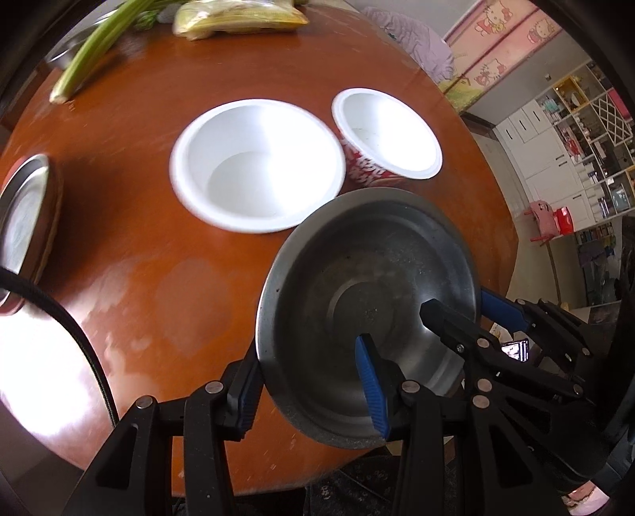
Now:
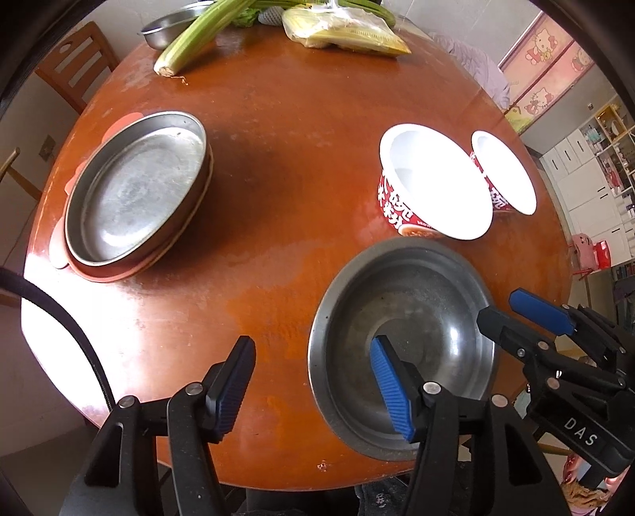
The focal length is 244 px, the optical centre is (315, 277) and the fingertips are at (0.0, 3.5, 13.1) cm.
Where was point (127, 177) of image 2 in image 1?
[15, 222]
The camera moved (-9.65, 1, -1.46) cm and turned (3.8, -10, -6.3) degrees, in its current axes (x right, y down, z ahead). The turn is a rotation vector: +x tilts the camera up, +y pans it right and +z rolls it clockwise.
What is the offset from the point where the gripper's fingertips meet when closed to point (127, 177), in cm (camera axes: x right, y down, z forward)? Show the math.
Match in image 1: (15, 222)
Lens distortion: too large to triangulate
Estimated depth ≈ 14.6 cm
Right of the camera ≈ -15.7 cm
Down from the camera ≈ -8.4 cm
Offset = (right, down, depth) − fingertips = (-15.7, -8.4, 14.6) − (0.0, 3.5, 13.1) = (-15.7, -11.9, 1.5) cm
Would closing now pinch that exact spot? no
